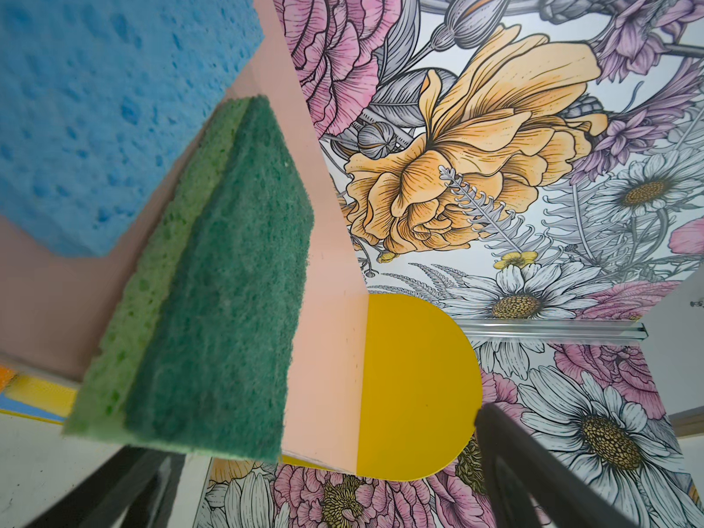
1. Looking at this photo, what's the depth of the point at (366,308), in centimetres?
The camera is 40.1 cm from the point at (366,308).
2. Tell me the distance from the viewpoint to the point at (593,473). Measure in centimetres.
About 60.9 cm from the camera.
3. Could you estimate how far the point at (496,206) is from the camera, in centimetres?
Roughly 45.9 cm.
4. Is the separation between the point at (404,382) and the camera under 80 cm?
yes
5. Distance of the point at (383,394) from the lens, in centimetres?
I'd estimate 35.2 cm.
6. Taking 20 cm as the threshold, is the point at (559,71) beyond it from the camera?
yes
